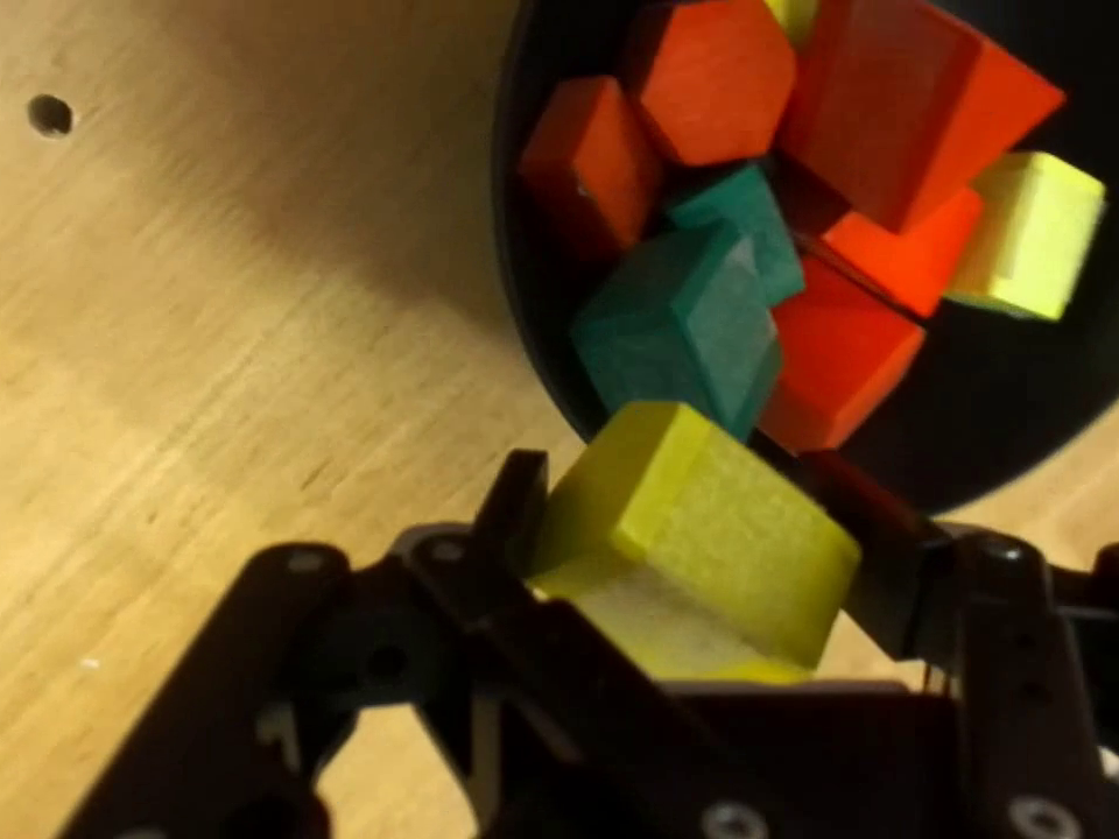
**Estimate the pale yellow block located at <1030, 239>'s real width, not how big it looks in the image. Round it. Write numbers in words.**
three centimetres

**Is the green block located at <669, 321> farther from the camera than the pale yellow block located at <1030, 239>, or is it the other way around?**
the pale yellow block

**what depth is the large red block located at <867, 111> at
Round it. Write numbers in words.**
eighteen centimetres

